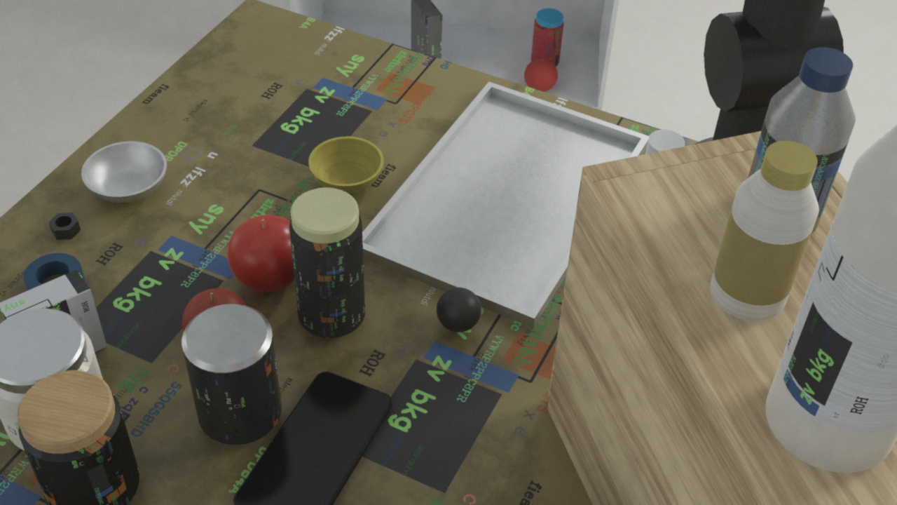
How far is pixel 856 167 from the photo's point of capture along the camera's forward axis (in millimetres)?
554

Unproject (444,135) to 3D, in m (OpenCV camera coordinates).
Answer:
(-0.004, -0.131, 1.272)

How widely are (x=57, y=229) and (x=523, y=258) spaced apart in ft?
1.552

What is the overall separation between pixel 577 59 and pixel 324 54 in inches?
59.31

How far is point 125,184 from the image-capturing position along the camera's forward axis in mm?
1215

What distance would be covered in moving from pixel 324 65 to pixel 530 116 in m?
0.262

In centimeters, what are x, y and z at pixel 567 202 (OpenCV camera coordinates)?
(12.7, -5.4, 121.7)

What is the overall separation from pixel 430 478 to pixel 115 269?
0.396 m

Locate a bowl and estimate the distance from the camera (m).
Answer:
[346, 163], 1.247 m

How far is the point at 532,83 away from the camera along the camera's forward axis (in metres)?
2.675

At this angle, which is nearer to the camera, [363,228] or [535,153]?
[363,228]

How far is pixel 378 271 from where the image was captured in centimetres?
114.2

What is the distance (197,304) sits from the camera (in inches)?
40.65

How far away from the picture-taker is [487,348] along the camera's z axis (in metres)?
1.076

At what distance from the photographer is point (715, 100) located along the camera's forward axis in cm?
112.8

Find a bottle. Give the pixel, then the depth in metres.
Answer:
(767,234), 0.680 metres

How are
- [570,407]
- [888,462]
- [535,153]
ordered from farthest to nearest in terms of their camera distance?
1. [535,153]
2. [570,407]
3. [888,462]

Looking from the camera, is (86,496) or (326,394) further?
(326,394)

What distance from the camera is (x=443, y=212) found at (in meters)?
1.201
